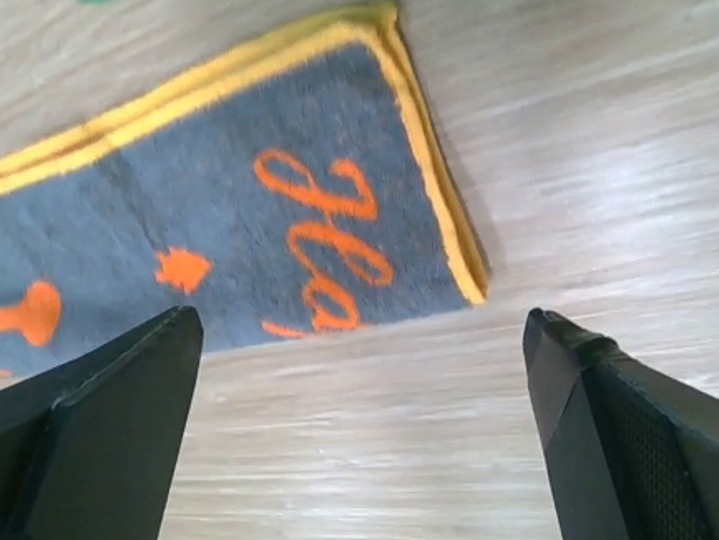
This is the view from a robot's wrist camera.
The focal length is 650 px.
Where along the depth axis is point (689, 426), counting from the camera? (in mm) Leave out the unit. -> 81
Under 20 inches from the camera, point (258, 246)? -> Yes.
